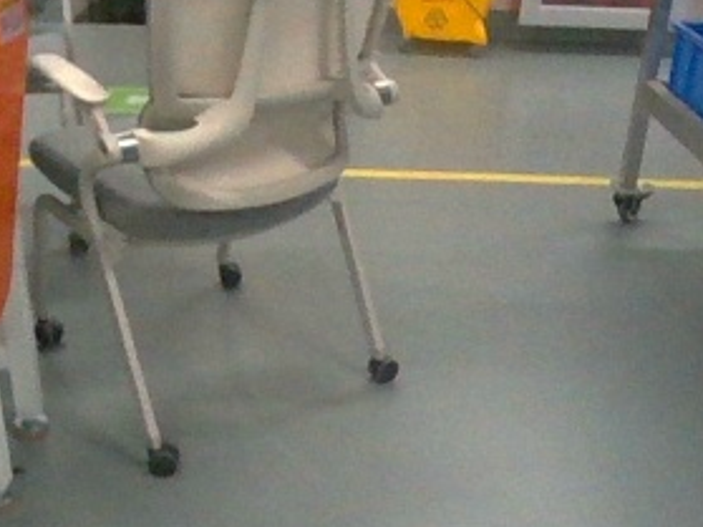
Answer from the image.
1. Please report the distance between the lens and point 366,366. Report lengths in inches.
80.4 in
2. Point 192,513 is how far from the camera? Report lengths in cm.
160.5 cm
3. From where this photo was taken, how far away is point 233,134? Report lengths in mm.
1497 mm
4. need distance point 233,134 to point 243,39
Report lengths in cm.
13.6 cm
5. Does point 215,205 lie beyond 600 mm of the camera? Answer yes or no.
yes
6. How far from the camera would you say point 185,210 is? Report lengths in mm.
1621 mm
